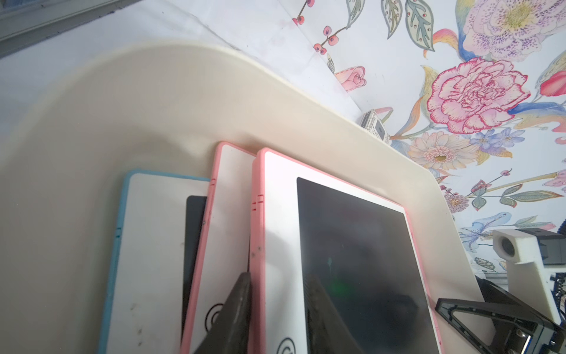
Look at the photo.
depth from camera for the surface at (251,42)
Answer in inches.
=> 8.9 inches
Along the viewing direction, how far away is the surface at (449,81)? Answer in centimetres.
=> 35.5 centimetres
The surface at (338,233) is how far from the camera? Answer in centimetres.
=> 15.0 centimetres
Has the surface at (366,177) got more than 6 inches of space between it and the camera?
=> yes
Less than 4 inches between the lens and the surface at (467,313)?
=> no
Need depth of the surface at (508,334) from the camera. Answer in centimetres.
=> 19.7 centimetres
